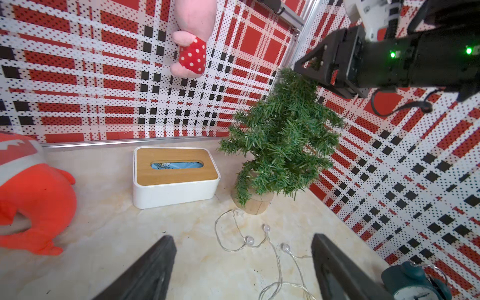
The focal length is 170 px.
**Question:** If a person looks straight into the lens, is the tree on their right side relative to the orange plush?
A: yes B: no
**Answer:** B

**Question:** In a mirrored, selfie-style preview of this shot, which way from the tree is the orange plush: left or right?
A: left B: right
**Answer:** B

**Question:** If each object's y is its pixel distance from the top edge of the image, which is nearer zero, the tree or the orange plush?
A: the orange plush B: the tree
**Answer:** B

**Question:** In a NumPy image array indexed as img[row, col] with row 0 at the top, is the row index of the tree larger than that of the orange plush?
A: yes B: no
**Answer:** B

